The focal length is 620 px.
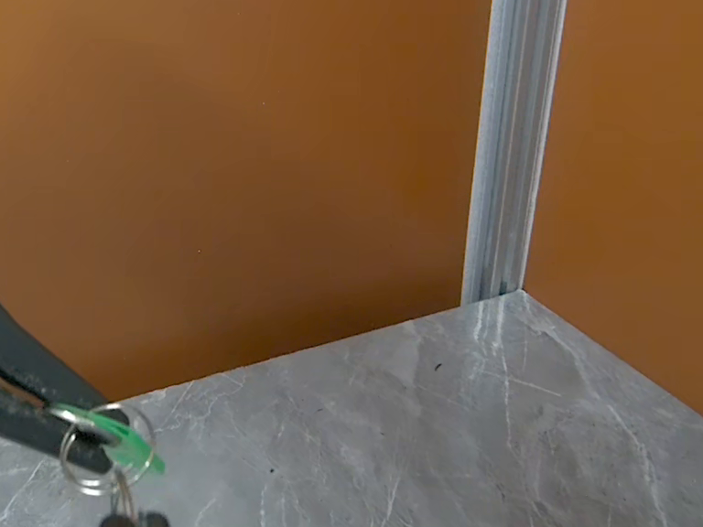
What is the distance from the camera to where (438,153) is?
68.6cm

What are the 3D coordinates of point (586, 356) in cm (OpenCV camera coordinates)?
(19.8, 7.5, 69.7)

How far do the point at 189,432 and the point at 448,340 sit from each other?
0.277 meters

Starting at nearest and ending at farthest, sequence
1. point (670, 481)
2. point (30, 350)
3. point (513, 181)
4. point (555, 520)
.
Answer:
point (30, 350) → point (555, 520) → point (670, 481) → point (513, 181)

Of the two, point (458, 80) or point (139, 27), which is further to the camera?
point (458, 80)

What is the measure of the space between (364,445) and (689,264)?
290 mm

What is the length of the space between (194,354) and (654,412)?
15.50 inches

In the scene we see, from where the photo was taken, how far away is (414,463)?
0.566 m

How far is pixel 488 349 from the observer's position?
69.1cm

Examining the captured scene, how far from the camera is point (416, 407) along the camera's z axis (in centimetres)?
61.8

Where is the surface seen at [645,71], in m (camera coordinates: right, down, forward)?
(0.219, -0.149, 0.594)

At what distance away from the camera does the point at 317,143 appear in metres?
0.607

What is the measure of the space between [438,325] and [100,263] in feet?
1.172

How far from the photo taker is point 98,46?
0.455 meters

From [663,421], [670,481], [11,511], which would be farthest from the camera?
[663,421]

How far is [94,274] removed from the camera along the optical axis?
21.39 inches

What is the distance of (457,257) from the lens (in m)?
0.766

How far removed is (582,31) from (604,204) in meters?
0.146

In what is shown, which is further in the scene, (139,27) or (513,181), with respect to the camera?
(513,181)

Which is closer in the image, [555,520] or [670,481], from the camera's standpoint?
[555,520]

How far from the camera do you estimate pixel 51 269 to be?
0.518 metres

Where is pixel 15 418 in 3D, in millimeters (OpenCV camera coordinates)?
(-67, 31, 115)

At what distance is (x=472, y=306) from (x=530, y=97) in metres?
0.211
